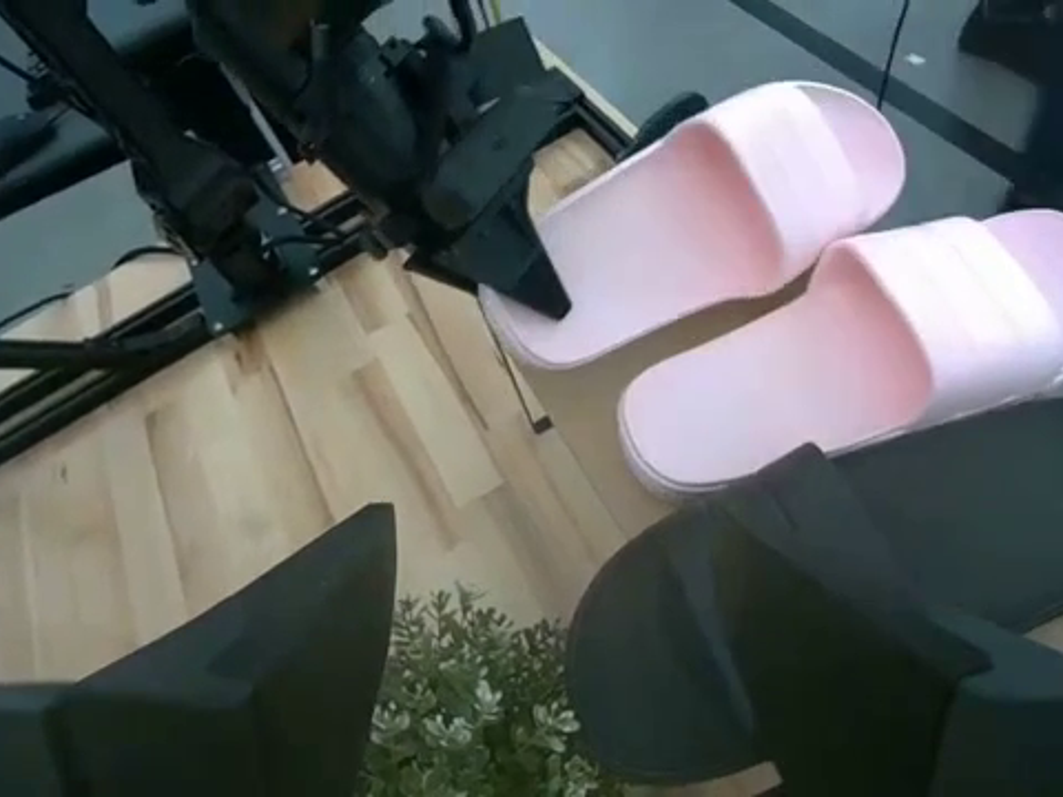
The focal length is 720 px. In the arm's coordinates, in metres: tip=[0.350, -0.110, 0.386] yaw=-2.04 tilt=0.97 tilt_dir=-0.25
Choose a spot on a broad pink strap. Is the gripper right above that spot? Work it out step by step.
Broad pink strap: pixel (966, 295)
Where the gripper would land: (680, 730)
Gap right in the picture ≈ 0.152 m
Gap up in the picture ≈ 0.171 m
Picture right, in the arm's axes = (cos(yaw), sin(yaw)) = (cos(-2.04), sin(-2.04)) = (-0.452, -0.892)
Picture up, in the arm's axes = (-sin(yaw), cos(yaw)) = (0.892, -0.452)
Move = gap right · picture right + gap up · picture up = 0.152 · (-0.452, -0.892) + 0.171 · (0.892, -0.452) = (0.084, -0.213) m
New position = tip + move = (0.350, -0.110) + (0.084, -0.213) = (0.434, -0.323) m
Length of the move = √(0.084² + (-0.213)²) = 0.229 m
Lined up (within 0.02 m)? 0.229 ≥ 0.02, so no
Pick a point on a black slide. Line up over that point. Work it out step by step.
Black slide: pixel (1035, 501)
Where the gripper would land: (680, 730)
Gap right in the picture ≈ 0.149 m
Gap up in the picture ≈ 0.077 m
Picture right, in the arm's axes = (cos(yaw), sin(yaw)) = (cos(-2.04), sin(-2.04)) = (-0.452, -0.892)
Picture up, in the arm's axes = (-sin(yaw), cos(yaw)) = (0.892, -0.452)
Move = gap right · picture right + gap up · picture up = 0.149 · (-0.452, -0.892) + 0.077 · (0.892, -0.452) = (0.001, -0.168) m
New position = tip + move = (0.350, -0.110) + (0.001, -0.168) = (0.351, -0.278) m
Length of the move = √(0.001² + (-0.168)²) = 0.168 m
Lined up before the move (within 0.02 m)? 0.168 ≥ 0.02, so no
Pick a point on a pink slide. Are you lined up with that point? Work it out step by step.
Pink slide: pixel (714, 213)
Where the gripper would land: (680, 730)
Gap right in the picture ≈ 0.054 m
Gap up in the picture ≈ 0.264 m
Picture right, in the arm's axes = (cos(yaw), sin(yaw)) = (cos(-2.04), sin(-2.04)) = (-0.452, -0.892)
Picture up, in the arm's axes = (-sin(yaw), cos(yaw)) = (0.892, -0.452)
Move = gap right · picture right + gap up · picture up = 0.054 · (-0.452, -0.892) + 0.264 · (0.892, -0.452) = (0.211, -0.167) m
New position = tip + move = (0.350, -0.110) + (0.211, -0.167) = (0.561, -0.277) m
Length of the move = √(0.211² + (-0.167)²) = 0.269 m
Lined up (within 0.02 m)? 0.269 ≥ 0.02, so no
